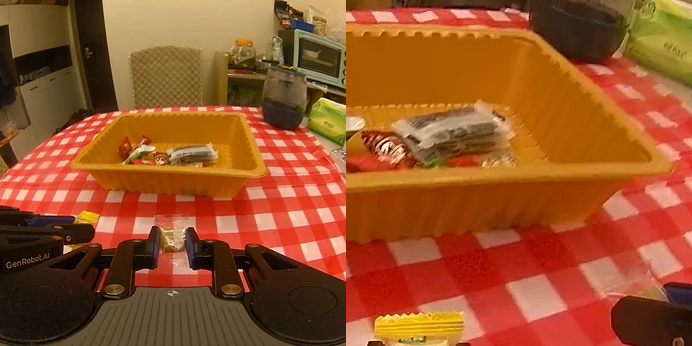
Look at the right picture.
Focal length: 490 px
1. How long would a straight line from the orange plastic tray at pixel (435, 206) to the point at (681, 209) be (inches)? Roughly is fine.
That's roughly 9 in.
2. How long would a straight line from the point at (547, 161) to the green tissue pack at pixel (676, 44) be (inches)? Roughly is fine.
That's roughly 14 in.
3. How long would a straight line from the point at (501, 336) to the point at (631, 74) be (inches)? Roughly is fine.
That's roughly 17 in.
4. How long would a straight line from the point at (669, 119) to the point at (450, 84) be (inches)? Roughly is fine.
That's roughly 10 in.
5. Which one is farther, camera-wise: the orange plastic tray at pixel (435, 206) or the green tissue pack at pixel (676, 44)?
The more distant is the green tissue pack.
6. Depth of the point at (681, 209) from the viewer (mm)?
It's roughly 393 mm from the lens.
